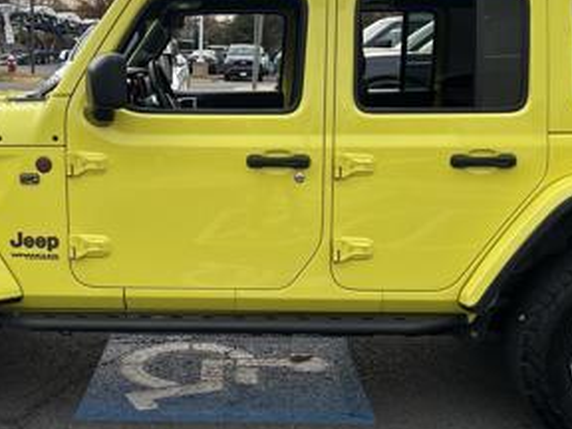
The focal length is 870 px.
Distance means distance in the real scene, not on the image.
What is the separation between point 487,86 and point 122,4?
4.84ft

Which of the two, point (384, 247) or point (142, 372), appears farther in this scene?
point (142, 372)

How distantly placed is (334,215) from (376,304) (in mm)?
410

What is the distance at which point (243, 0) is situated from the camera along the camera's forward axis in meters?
3.48

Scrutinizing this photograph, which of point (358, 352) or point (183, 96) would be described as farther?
point (358, 352)

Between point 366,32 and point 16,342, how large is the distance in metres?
2.56

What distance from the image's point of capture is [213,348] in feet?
15.1

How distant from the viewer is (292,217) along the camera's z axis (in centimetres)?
340

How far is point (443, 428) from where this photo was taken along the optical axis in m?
3.80

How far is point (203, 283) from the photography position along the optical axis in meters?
3.46

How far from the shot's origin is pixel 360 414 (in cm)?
390

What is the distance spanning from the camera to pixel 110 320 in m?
3.52

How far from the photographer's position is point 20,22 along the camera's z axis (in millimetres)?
36872

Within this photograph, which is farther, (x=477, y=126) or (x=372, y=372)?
(x=372, y=372)

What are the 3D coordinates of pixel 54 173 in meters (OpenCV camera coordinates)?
(-0.91, -0.16, 3.37)

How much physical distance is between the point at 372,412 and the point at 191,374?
92cm

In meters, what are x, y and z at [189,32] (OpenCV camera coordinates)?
(-0.43, -0.81, 3.83)

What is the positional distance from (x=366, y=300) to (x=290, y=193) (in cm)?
53

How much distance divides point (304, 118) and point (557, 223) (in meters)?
1.05

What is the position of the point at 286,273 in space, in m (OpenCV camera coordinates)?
(0.00, 0.23, 3.45)

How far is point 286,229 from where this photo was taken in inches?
134
